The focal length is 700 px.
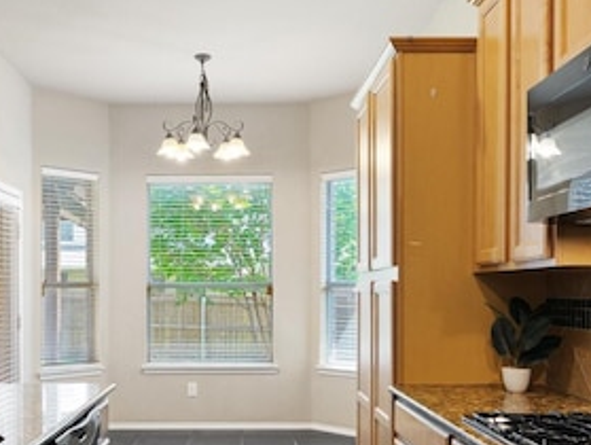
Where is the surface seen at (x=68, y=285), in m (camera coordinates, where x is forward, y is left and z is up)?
(5.86, 1.95, -0.54)

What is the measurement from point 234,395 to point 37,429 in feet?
13.9

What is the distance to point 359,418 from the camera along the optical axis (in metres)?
3.64

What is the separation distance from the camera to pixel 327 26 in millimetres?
4498

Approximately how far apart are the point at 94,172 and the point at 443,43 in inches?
153

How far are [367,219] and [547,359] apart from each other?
1.09 m

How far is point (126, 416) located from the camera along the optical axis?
19.7 ft

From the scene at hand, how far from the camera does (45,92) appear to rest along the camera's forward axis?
18.7 ft

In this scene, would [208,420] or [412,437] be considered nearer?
[412,437]

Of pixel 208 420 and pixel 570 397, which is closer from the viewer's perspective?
pixel 570 397

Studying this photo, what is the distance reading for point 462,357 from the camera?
2.86 metres

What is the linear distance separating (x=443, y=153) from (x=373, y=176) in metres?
0.51

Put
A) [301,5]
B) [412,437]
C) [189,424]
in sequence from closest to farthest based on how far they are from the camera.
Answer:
[412,437]
[301,5]
[189,424]

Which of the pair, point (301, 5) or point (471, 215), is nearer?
point (471, 215)

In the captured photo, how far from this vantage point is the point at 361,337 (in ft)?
11.7

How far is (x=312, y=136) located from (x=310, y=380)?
7.03 ft

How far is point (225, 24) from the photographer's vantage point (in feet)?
14.5

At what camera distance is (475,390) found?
2716 mm

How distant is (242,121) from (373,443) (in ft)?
12.0

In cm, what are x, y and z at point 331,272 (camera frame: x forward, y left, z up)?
(605, -30, -44)

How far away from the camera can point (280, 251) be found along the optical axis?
6.16 metres

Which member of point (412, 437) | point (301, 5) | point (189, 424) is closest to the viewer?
point (412, 437)

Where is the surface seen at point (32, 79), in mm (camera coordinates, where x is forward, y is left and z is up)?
(5443, 2063, 1109)
